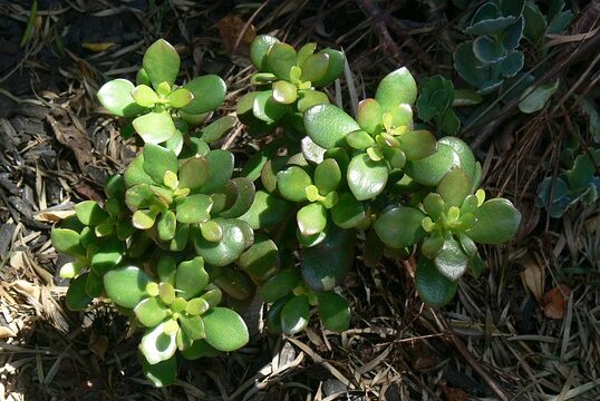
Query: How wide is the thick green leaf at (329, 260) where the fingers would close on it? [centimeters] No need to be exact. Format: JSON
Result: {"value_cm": 3}
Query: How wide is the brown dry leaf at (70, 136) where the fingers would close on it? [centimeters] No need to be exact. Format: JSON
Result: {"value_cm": 2}
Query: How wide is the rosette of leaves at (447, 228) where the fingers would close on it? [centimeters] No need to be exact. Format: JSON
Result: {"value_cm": 8}
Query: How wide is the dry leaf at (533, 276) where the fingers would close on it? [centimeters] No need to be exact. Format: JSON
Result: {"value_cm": 2}
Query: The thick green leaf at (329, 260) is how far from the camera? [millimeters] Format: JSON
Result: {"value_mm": 777}
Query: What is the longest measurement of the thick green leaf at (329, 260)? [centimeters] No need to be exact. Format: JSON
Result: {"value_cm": 4}
